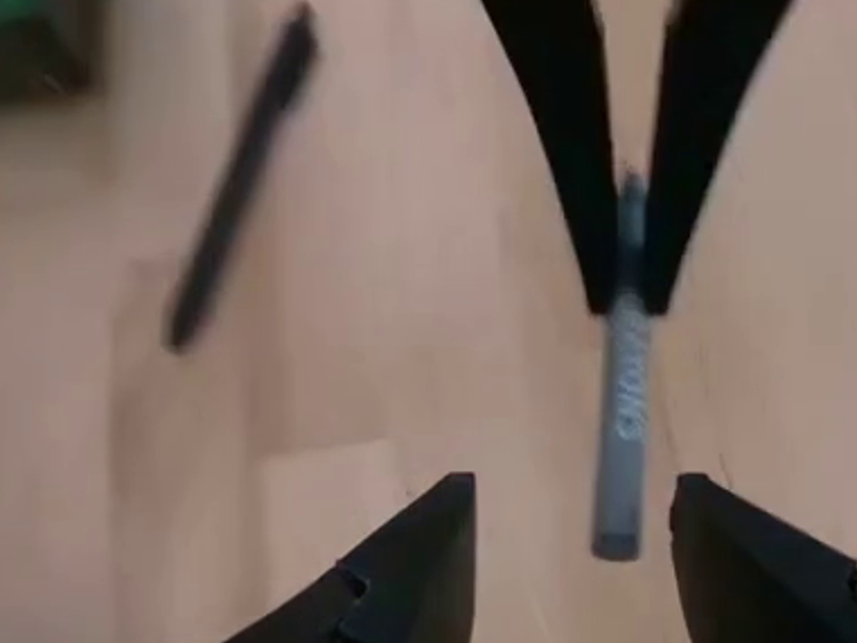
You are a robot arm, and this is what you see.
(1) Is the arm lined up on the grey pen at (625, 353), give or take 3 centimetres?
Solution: yes
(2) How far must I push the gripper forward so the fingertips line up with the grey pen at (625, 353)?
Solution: I'd say 0.027 metres.
